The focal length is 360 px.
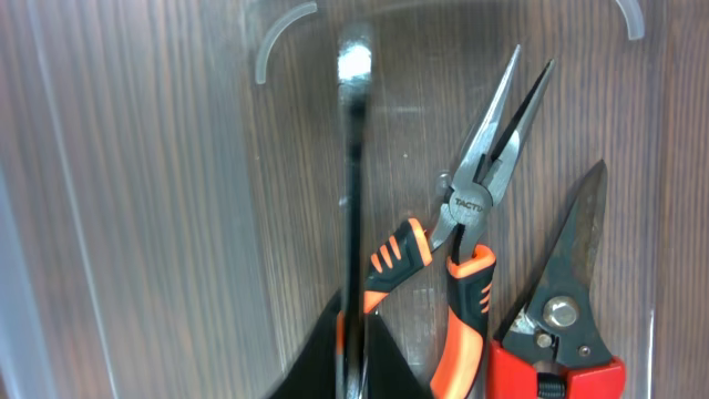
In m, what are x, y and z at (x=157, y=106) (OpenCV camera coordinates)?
(-0.085, -0.040, 0.156)

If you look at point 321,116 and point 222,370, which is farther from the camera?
point 222,370

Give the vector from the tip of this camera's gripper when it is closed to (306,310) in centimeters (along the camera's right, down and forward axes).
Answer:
(-2.0, 1.7, 7.0)

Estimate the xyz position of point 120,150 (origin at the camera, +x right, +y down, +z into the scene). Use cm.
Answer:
(-10.4, -2.2, 16.1)

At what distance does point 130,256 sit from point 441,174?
0.488 feet

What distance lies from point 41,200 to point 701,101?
285 millimetres

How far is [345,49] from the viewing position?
144 millimetres

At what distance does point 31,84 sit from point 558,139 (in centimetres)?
22.9

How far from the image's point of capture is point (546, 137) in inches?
5.58

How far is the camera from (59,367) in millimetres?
185

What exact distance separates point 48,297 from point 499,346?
215 millimetres

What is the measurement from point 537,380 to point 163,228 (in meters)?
0.174

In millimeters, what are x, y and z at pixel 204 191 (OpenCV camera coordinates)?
(-66, -3, 160)

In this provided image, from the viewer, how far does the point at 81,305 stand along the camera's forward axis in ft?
0.582

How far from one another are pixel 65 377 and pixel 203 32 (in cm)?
18.8

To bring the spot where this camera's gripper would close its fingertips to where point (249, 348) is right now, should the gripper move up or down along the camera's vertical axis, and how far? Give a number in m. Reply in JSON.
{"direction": "down", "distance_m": 0.037}

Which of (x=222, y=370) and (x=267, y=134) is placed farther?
(x=222, y=370)

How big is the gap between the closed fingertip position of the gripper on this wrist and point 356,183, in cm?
7.1

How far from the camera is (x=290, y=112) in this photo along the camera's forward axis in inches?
5.92

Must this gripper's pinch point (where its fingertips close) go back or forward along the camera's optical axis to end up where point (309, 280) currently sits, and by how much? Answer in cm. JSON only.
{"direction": "forward", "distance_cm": 6.8}

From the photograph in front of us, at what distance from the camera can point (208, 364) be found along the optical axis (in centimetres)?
17.5

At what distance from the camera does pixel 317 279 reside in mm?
162

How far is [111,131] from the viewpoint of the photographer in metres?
0.160

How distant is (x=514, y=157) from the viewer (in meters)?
0.136
